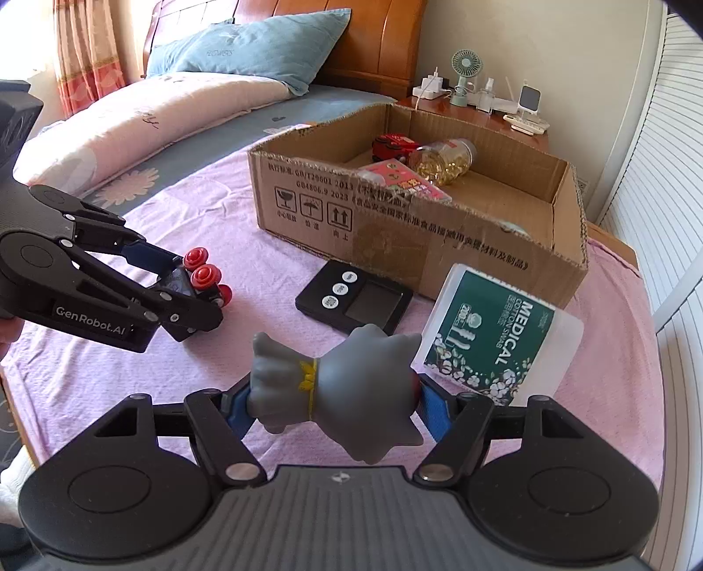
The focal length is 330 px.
- depth from camera for the grey rubber figurine located at 352,386
Report lengths in centimeters.
- ~11.4cm
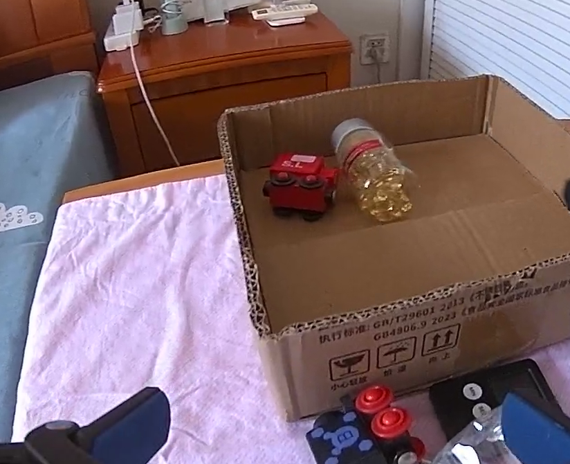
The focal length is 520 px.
- depth from camera for the remote located at 481,395
Report lengths in centimeters.
- ~26.1cm
